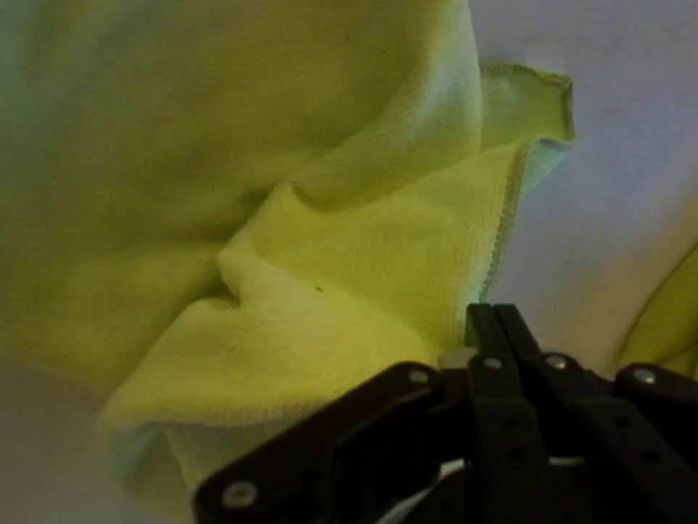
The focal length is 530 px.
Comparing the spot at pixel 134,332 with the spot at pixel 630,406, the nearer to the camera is the spot at pixel 630,406.
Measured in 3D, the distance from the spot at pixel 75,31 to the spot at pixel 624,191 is 27.2 centimeters.
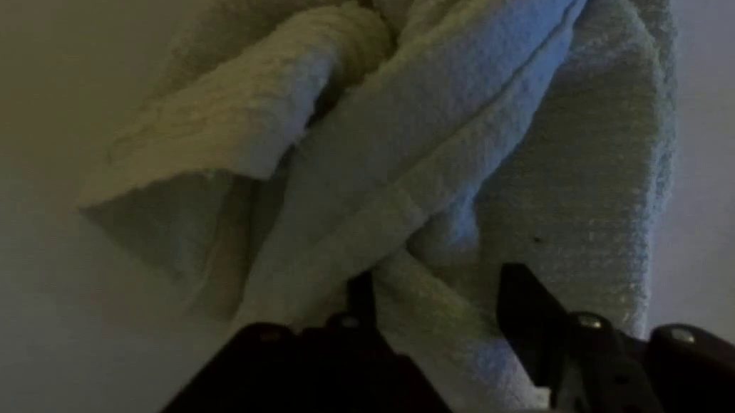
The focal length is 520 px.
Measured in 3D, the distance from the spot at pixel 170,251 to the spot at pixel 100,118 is 4.7 centimeters.
